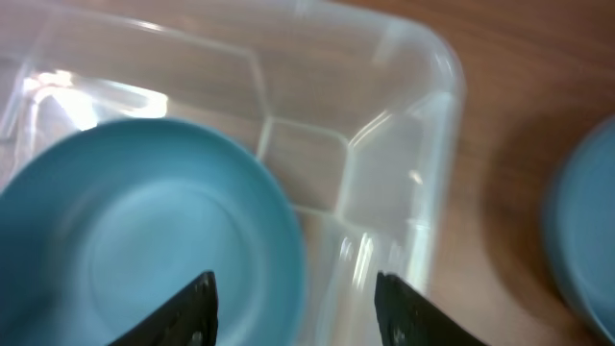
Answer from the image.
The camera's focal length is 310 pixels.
After a quarter turn to the left, which edge would the blue bowl at (x=146, y=205) be closer to, the top or bottom?
A) top B) bottom
=> B
Reading the photo right to left like a line of Arabic text, do you come to the blue bowl at (x=146, y=205) before or after the photo's centre?
A) after B) before
=> A
